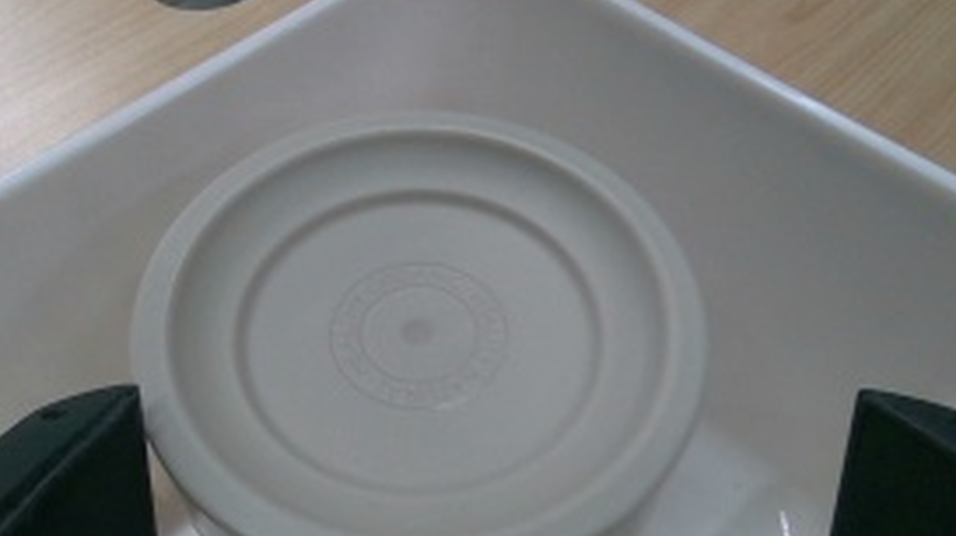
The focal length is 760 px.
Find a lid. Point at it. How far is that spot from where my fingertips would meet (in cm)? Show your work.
Where the fingertips would meet: at (492, 422), depth ~ 11.4 cm
Lid: at (418, 338), depth ~ 10.8 cm
Forward = object depth - fingertip depth = 10.8 - 11.4 = -0.6 cm
Right of the fingertips ~ -1.1 cm
Down from the fingertips ~ -1.2 cm
Straight-line distance = sqrt(forward**2 + right**2 + down**2) = sqrt((-0.6)**2 + (-1.1)**2 + (-1.2)**2) = 1.7 cm
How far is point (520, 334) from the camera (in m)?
0.108
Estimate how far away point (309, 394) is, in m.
0.104
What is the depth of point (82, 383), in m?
0.147
